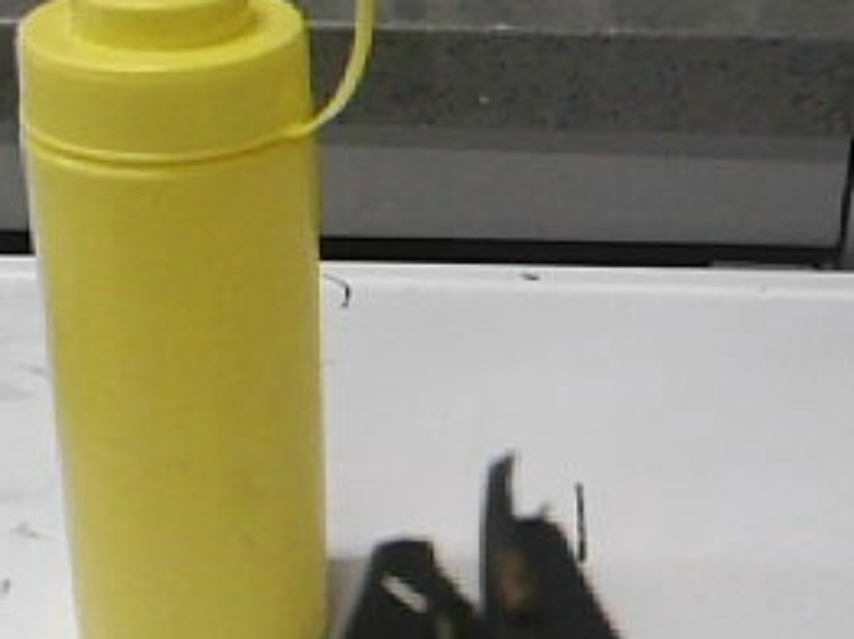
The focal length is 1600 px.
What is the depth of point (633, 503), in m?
0.464
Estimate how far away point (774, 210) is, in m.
0.599
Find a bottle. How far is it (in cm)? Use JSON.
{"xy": [167, 125], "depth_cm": 32.1}
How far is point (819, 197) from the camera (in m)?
0.595
